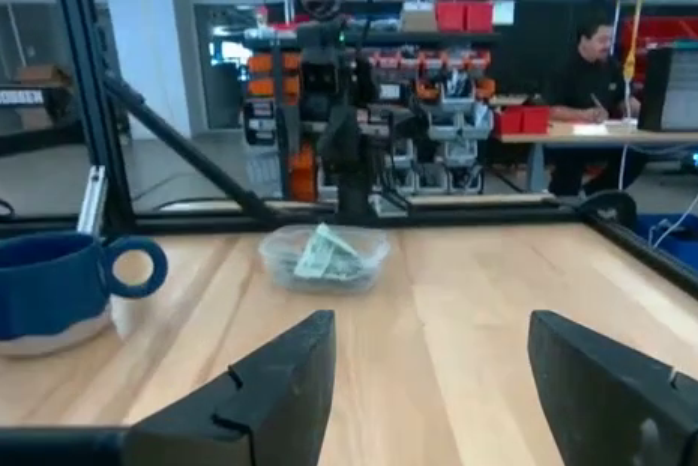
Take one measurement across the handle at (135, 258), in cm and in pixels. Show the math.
True size ≈ 6.3 cm
Edges: (135, 236), (135, 298)
Apparent size = 298 − 236 = 62 px
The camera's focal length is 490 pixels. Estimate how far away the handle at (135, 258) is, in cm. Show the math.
Distance = focal length × true size / apparent size = 490 × 6.3 / 62 = 49.8 cm
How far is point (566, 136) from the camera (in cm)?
224.2
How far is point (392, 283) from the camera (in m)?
0.567
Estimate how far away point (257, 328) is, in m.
0.472
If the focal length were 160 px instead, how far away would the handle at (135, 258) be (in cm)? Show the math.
Distance = focal length × true size / apparent size = 160 × 6.3 / 62 = 16.3 cm
